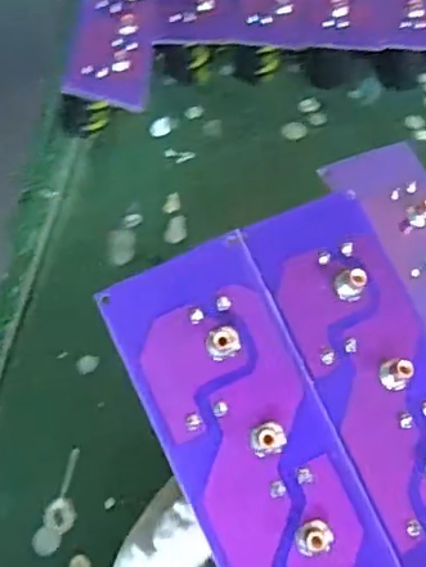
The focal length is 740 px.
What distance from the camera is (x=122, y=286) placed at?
0.835 ft

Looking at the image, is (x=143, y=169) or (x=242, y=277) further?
(x=143, y=169)

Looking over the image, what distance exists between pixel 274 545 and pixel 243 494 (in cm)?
1.9

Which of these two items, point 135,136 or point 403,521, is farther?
point 135,136

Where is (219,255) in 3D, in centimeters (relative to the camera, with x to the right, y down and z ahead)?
(0.2, -1.0, 25.4)

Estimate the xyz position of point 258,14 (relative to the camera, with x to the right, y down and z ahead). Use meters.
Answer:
(0.033, -0.196, 0.540)

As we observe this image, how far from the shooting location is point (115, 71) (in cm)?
50.9

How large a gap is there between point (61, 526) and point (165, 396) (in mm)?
194

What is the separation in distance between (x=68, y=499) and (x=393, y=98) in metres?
0.374

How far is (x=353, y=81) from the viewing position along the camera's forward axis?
574 millimetres

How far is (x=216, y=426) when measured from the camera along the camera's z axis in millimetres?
247

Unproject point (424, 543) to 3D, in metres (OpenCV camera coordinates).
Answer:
(0.071, 0.087, 0.245)

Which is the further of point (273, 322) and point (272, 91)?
point (272, 91)

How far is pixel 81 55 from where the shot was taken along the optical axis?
1.670ft

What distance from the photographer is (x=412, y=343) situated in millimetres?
264

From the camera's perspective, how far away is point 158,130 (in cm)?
56.0

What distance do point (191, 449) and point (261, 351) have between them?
0.132ft

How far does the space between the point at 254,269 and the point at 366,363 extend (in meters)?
0.052

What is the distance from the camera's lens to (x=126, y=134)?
55.9cm

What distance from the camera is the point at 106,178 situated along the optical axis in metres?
0.534

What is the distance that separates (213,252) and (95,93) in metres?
0.285
